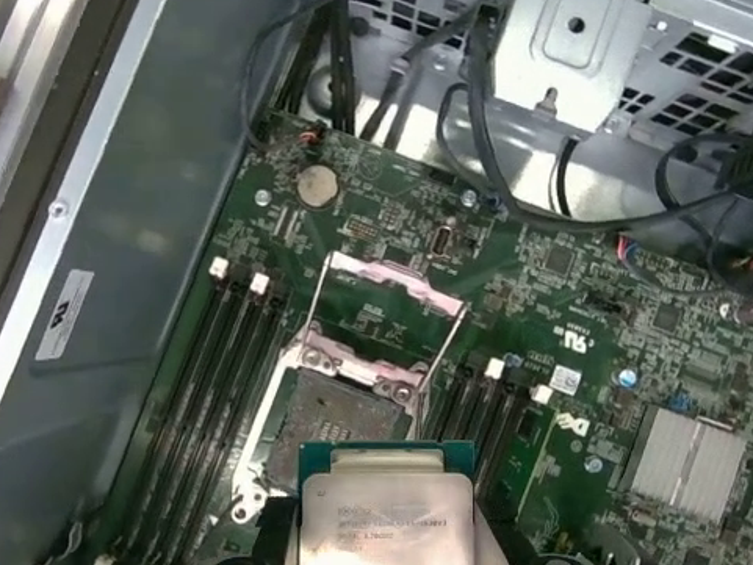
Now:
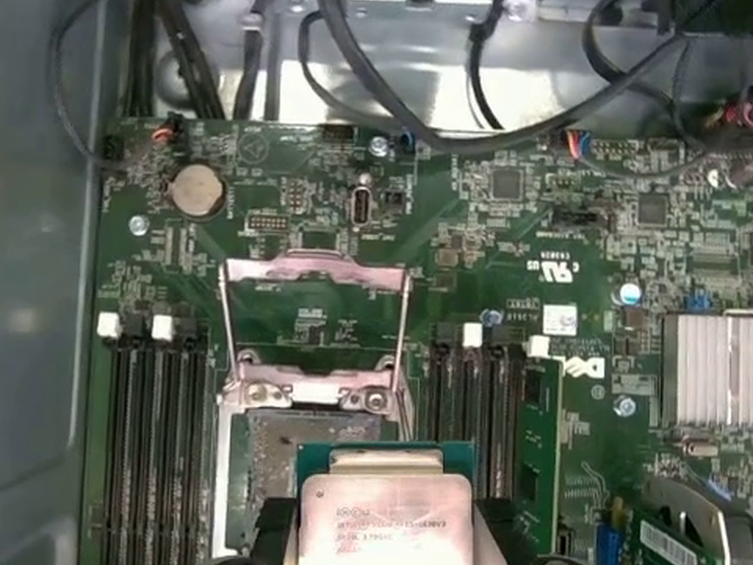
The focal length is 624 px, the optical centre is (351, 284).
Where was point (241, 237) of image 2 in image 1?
[339, 233]
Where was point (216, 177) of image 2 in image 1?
[335, 180]
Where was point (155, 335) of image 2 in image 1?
[252, 287]
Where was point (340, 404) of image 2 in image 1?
[373, 388]
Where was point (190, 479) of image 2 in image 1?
[238, 406]
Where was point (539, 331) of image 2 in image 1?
[546, 382]
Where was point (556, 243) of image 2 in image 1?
[582, 319]
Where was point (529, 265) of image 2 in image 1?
[556, 329]
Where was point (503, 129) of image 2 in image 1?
[570, 216]
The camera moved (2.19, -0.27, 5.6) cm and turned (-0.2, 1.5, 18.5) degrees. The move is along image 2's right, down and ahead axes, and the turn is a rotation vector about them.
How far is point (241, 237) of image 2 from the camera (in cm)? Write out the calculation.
Same point in image 1: (339, 233)
Lens distortion: small
With the camera's turn undone = (339, 233) rotated by (0.2, -1.5, -18.5) degrees = (307, 240)
Parallax in x = 307 − 241 = 66 px
Pixels from centre = 307 − 351 = -44 px
Depth = (focal length × move right − pixels from centre × move ahead) ÷ parallax = (624 × 2.19 − (-44) × 5.6) ÷ 66 = (1366.56 − (-246.4)) ÷ 66 = 1612.96 ÷ 66 = 24.4 cm
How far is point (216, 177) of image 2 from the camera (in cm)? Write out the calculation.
Same point in image 1: (335, 180)
Lens distortion: small
With the camera's turn undone = (335, 180) rotated by (0.2, -1.5, -18.5) degrees = (286, 191)
Parallax in x = 286 − 216 = 70 px
Pixels from centre = 286 − 351 = -65 px
Depth = (focal length × move right − pixels from centre × move ahead) ÷ parallax = (624 × 2.19 − (-65) × 5.6) ÷ 70 = (1366.56 − (-364)) ÷ 70 = 1730.56 ÷ 70 = 24.7 cm
